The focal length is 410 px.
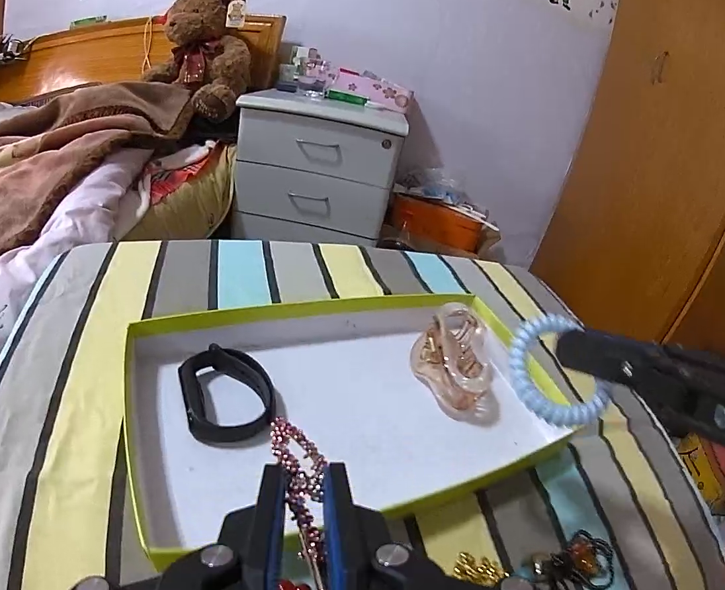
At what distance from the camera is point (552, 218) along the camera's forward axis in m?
1.37

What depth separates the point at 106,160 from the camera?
613mm

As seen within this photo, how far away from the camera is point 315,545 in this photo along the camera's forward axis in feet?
0.34

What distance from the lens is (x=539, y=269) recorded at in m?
1.41

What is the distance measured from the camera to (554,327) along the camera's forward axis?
0.18 m

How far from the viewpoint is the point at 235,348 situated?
26.5cm

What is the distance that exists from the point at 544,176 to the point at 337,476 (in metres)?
1.50

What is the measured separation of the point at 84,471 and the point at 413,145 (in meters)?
1.36

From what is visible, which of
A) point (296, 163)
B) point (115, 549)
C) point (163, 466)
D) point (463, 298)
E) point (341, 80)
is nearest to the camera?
point (115, 549)

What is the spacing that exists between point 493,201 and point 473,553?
1.39 m

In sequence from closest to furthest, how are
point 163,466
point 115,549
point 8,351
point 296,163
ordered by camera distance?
point 115,549 → point 163,466 → point 8,351 → point 296,163

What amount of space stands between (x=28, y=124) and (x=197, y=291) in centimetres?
102.0

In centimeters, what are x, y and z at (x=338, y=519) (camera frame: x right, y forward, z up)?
(-0.5, 8.4, -5.2)

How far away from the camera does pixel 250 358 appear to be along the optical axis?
239 mm

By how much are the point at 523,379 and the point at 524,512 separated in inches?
4.67

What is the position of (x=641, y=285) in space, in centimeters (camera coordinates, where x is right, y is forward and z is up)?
(64.6, 78.2, 5.5)

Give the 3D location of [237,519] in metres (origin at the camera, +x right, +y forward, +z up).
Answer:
(-0.030, 0.084, -0.054)

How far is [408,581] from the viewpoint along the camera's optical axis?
0.206 feet

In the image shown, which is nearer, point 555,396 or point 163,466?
point 163,466

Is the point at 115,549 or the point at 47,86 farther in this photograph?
the point at 47,86

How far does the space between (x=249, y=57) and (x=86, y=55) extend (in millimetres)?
804

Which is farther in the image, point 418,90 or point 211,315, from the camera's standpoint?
point 418,90

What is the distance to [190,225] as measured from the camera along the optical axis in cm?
83.5
